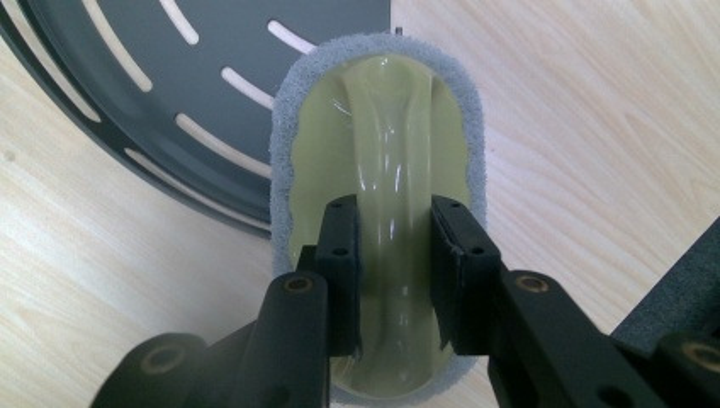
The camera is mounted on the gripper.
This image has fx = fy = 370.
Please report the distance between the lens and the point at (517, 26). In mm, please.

239

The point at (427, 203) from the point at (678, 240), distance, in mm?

286

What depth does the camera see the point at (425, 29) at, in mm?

234

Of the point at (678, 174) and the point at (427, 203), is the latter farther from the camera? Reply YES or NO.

NO

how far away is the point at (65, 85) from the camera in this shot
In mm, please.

214

